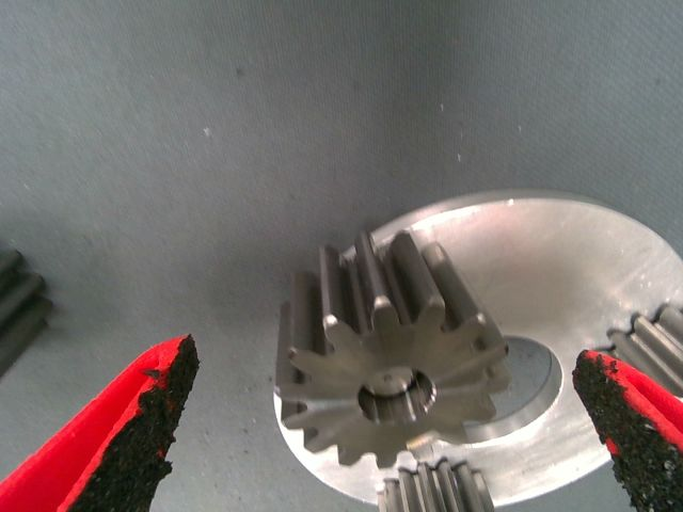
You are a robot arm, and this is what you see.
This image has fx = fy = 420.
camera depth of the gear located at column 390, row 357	8.2 cm
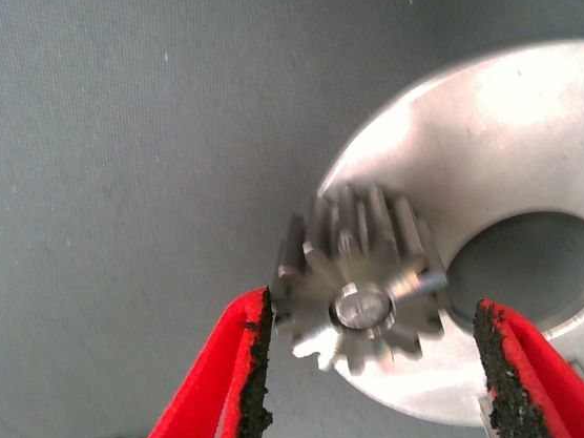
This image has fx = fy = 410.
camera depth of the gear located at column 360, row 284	8.8 cm
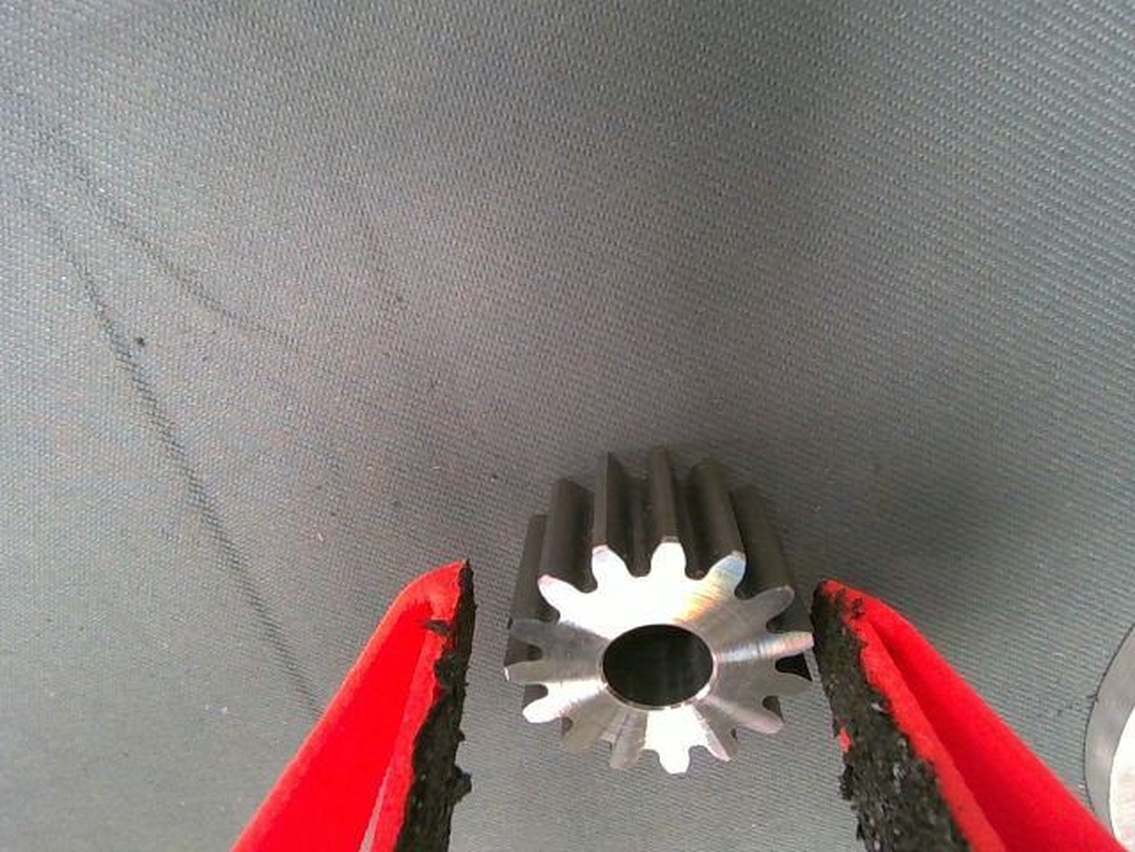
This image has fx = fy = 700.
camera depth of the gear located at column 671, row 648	9.5 cm
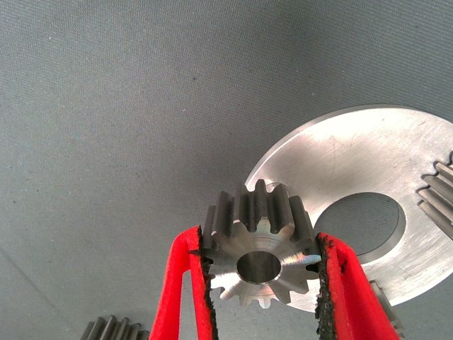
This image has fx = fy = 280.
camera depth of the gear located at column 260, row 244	8.4 cm
